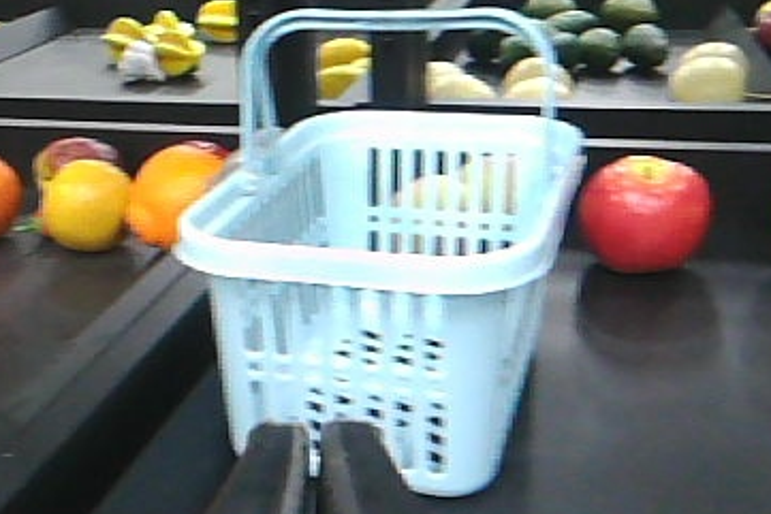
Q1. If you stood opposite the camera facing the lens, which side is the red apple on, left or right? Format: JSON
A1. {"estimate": "left"}

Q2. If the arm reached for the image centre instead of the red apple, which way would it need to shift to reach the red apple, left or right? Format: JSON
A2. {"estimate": "right"}

